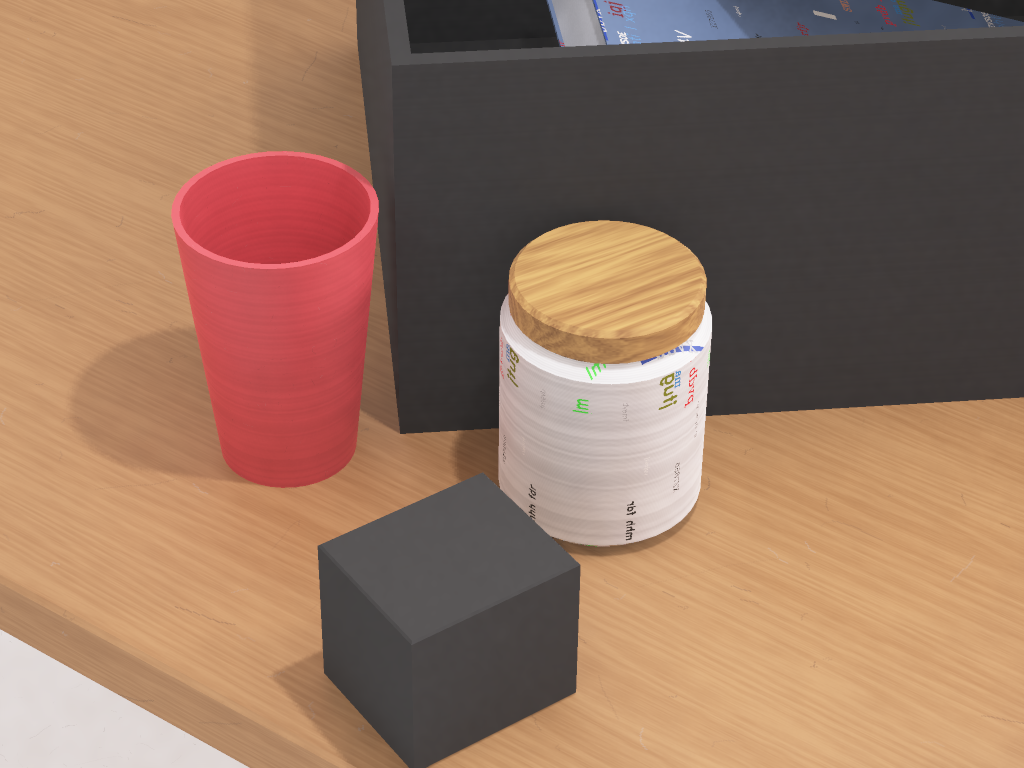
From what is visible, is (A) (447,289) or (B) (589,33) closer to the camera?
(A) (447,289)

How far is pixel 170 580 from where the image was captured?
0.95 metres

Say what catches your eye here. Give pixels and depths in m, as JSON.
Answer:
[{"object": "box", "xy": [449, 620], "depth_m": 0.844}, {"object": "jar", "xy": [604, 382], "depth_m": 0.910}]

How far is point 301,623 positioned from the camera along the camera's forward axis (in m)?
0.93

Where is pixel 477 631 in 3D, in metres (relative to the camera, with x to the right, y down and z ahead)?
(-0.011, 0.082, 0.853)

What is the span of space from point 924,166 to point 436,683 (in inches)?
10.93

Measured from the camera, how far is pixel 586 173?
0.95 m

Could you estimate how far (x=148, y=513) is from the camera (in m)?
0.98

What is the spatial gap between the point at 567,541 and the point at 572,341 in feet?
0.31

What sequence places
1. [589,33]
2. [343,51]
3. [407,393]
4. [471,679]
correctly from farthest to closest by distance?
1. [343,51]
2. [589,33]
3. [407,393]
4. [471,679]

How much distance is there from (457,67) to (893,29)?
29.8 cm

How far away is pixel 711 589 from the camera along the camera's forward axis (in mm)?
948

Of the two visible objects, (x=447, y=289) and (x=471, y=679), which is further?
(x=447, y=289)

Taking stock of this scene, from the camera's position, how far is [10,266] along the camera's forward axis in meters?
1.10

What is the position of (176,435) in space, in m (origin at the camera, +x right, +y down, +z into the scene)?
(-0.133, 0.020, 1.015)

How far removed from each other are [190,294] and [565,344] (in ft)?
0.47

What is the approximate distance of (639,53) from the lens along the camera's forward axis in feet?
3.02

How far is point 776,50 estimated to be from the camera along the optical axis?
3.031 ft
